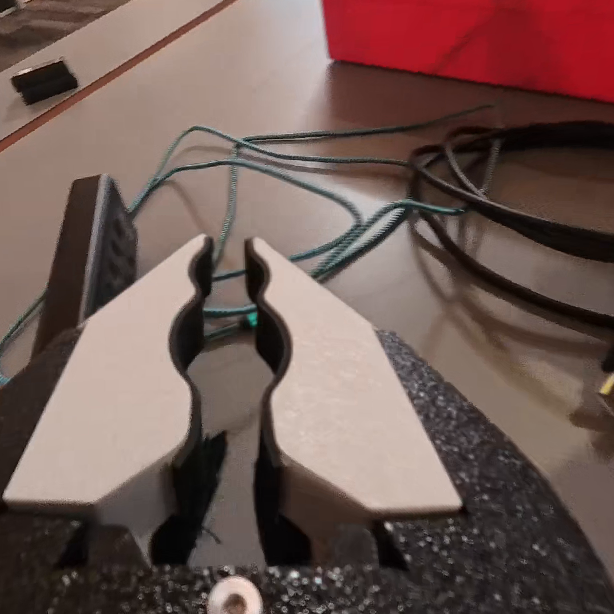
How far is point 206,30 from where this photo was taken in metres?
0.488

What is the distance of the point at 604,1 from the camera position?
0.282 metres

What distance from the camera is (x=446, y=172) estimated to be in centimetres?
29.2

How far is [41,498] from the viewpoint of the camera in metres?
0.059

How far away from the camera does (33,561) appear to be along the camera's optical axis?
0.174ft

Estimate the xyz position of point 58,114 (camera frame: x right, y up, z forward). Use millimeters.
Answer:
(-239, 182, 395)

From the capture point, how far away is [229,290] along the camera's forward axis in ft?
0.795

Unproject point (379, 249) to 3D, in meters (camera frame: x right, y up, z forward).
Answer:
(0.034, 0.031, 0.255)

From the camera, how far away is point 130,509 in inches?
2.51

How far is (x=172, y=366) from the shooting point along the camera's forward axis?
8.3 cm

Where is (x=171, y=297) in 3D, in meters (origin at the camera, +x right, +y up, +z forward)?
(-0.032, 0.002, 0.101)

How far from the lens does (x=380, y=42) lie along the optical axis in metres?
0.365
